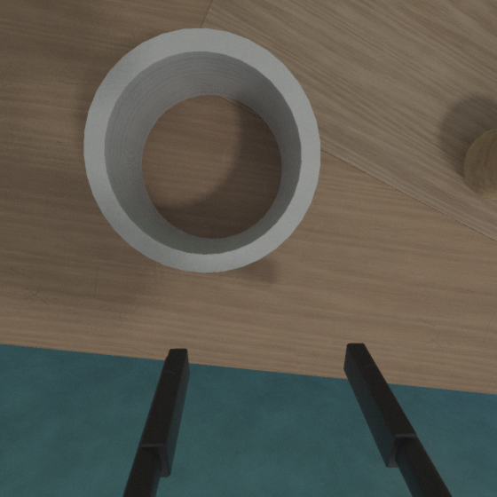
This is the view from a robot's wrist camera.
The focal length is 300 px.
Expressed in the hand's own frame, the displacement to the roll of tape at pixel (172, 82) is 0.039 meters to the left, 0.106 meters up and 0.054 meters forward.
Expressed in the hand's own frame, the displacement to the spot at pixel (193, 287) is 0.038 meters to the left, 0.000 meters up and 0.059 meters forward.
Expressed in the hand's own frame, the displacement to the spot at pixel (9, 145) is 0.131 meters to the left, 0.079 meters up and 0.074 meters forward.
